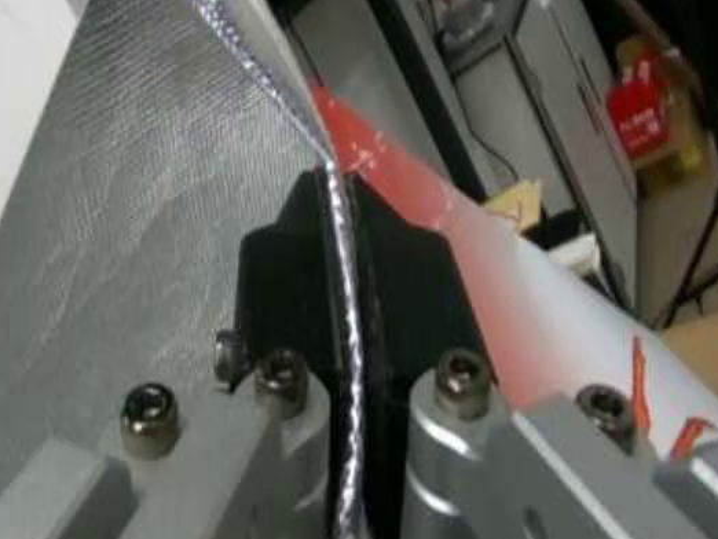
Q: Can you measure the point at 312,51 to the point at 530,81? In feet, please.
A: 2.6 feet
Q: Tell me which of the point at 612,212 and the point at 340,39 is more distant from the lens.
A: The point at 612,212
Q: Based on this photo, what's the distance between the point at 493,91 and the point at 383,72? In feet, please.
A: 1.4 feet
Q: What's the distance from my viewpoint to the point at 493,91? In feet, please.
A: 5.5 feet
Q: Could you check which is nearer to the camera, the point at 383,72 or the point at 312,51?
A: The point at 312,51
